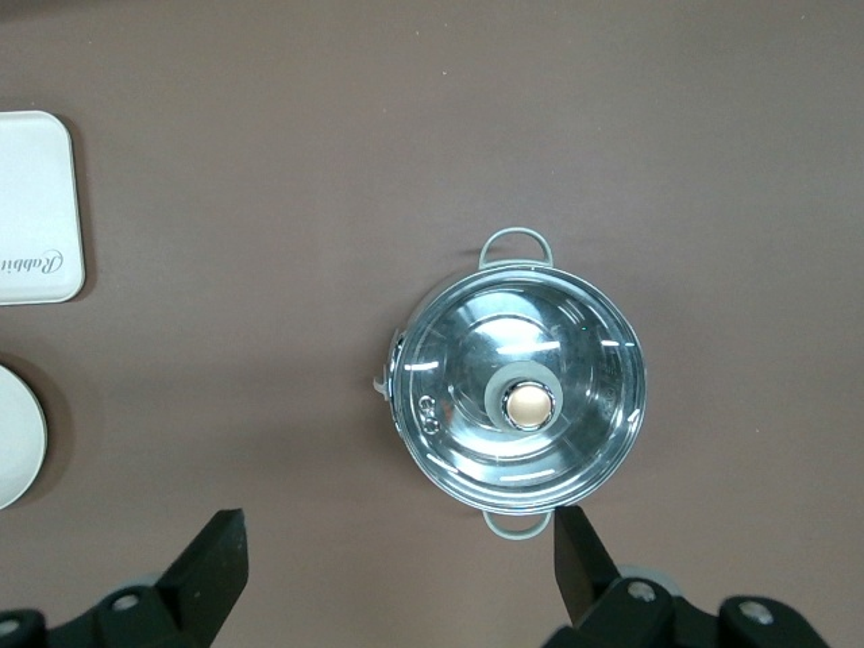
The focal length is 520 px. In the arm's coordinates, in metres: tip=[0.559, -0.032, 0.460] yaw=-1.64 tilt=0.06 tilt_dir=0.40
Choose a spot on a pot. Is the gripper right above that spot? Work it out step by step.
Pot: at (510, 385)
Where the gripper would land: (431, 357)
Offset right in the picture ≈ 0.072 m
Offset up in the picture ≈ -0.013 m
Picture right, in the arm's axes = (cos(yaw), sin(yaw)) = (cos(-1.64), sin(-1.64)) = (-0.069, -0.998)
Picture up, in the arm's axes = (-sin(yaw), cos(yaw)) = (0.998, -0.069)
Move = offset right × picture right + offset up × picture up = 0.072 × (-0.069, -0.998) + (-0.013) × (0.998, -0.069) = (-0.018, -0.071) m
Goal = tip + move = (0.559, -0.032) + (-0.018, -0.071) = (0.541, -0.103) m
Distance to move = √((-0.018)² + (-0.071)²) = 0.073 m
Lined up (within 0.02 m)? 0.073 ≥ 0.02, so no
